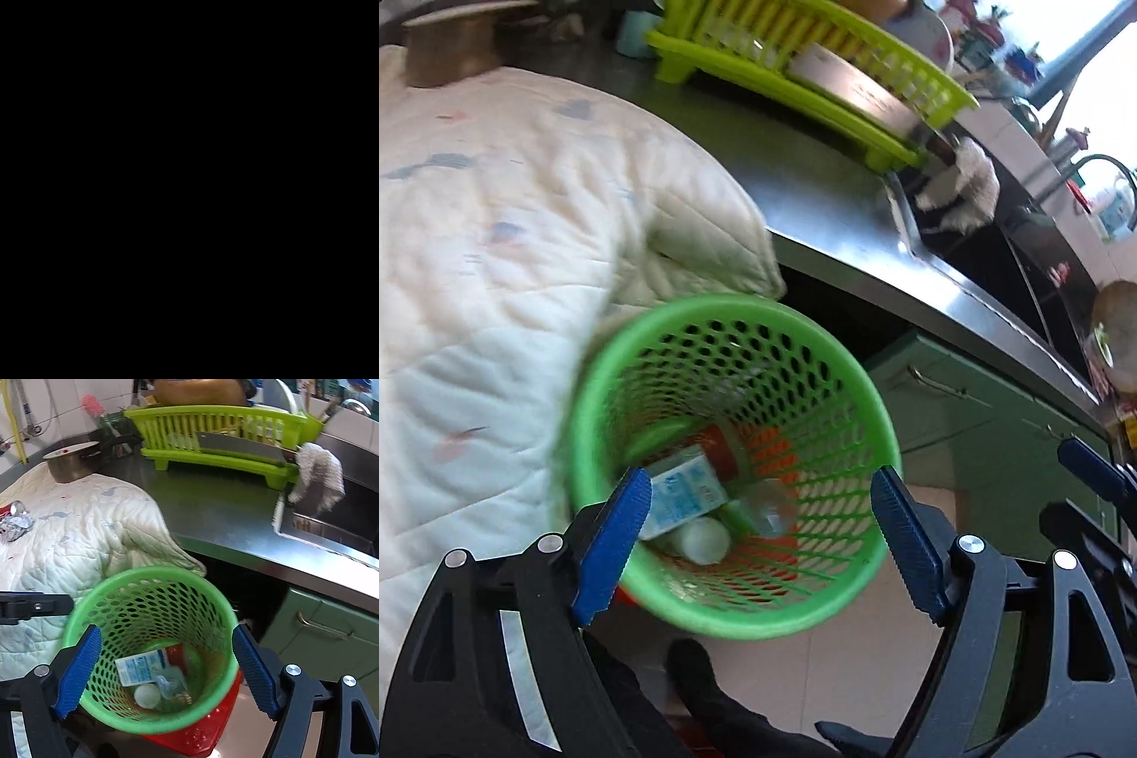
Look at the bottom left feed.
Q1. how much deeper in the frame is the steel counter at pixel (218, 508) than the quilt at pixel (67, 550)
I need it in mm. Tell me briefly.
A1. Roughly 70 mm.

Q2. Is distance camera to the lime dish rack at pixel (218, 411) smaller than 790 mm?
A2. Yes

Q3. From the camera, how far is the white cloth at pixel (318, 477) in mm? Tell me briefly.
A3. That's 310 mm.

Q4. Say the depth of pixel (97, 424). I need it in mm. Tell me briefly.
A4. About 612 mm from the camera.

